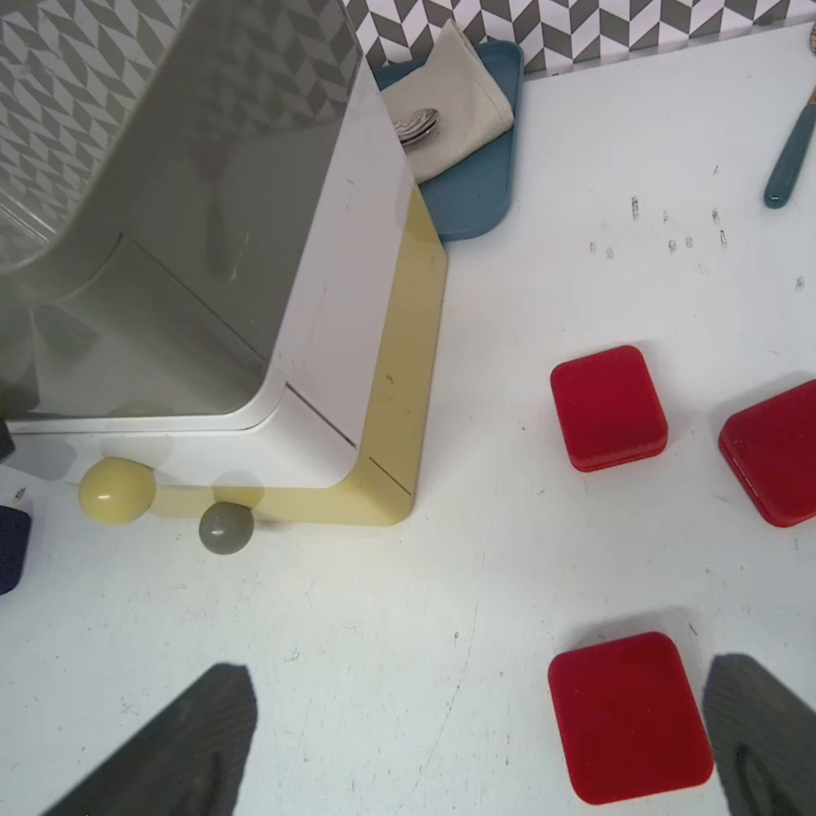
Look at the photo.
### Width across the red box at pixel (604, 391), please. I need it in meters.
0.053 m or so.

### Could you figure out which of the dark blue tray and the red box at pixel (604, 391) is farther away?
The dark blue tray is further.

